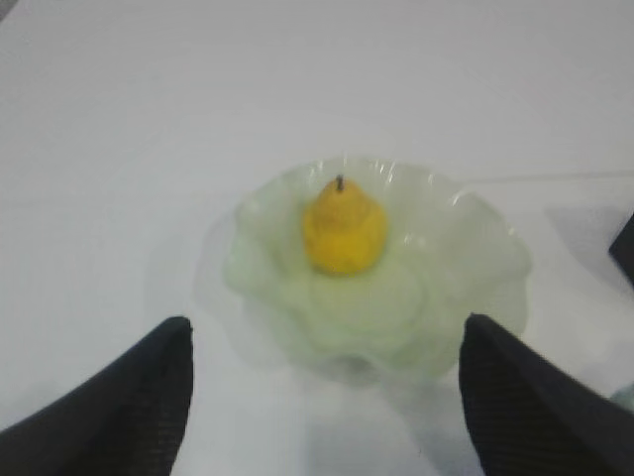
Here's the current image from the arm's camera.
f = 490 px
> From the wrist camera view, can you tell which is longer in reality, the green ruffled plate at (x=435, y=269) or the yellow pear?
the green ruffled plate
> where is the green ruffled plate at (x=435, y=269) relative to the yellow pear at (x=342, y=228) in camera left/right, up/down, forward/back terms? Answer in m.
right: 0.083 m / down: 0.036 m / forward: 0.059 m
